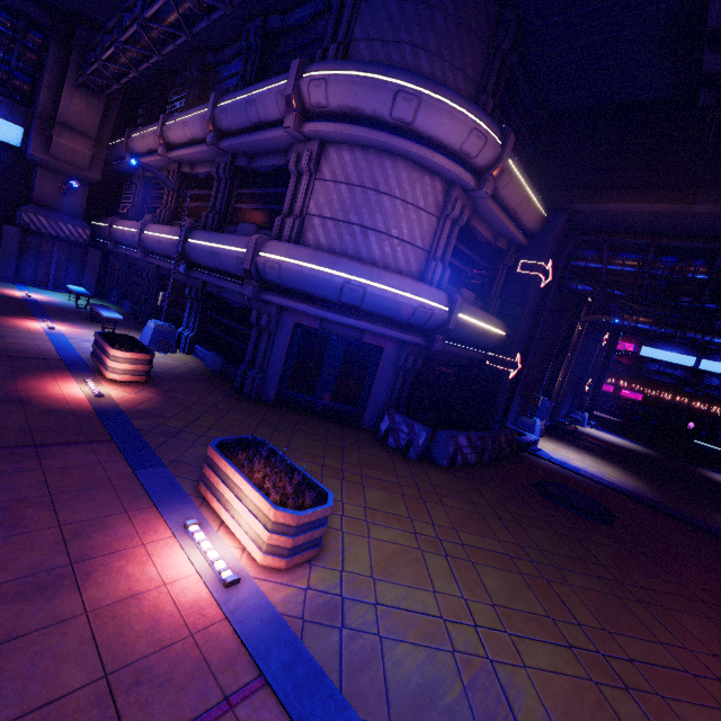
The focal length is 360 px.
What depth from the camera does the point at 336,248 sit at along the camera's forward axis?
396 inches

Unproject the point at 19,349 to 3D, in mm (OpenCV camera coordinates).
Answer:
(-9032, -284, 9555)

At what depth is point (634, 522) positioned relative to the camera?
998cm

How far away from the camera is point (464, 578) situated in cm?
548

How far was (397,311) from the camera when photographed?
379 inches

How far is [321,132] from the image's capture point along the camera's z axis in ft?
31.4

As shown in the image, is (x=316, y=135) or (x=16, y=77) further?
(x=16, y=77)

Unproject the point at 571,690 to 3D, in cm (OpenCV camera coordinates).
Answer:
(239, 372, 407)

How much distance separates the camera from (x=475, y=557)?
6121 mm

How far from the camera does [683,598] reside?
22.0 feet

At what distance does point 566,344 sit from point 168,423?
20705 mm

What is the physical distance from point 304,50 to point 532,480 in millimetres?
15389

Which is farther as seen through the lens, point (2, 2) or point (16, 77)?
point (16, 77)

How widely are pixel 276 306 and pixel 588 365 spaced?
85.1 feet

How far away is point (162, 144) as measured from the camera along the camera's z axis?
625 inches

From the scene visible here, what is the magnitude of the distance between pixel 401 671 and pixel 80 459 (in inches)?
216

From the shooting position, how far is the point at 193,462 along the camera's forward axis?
652 cm

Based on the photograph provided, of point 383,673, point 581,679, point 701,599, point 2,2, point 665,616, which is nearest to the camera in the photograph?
point 383,673

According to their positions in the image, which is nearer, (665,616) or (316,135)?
(665,616)

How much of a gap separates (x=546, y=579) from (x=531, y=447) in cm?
915

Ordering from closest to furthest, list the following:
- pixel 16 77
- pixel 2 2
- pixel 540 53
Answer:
pixel 540 53, pixel 2 2, pixel 16 77

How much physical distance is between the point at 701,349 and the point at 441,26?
42.8 m

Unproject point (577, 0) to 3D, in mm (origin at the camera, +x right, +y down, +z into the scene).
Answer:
(5621, -9329, 9344)
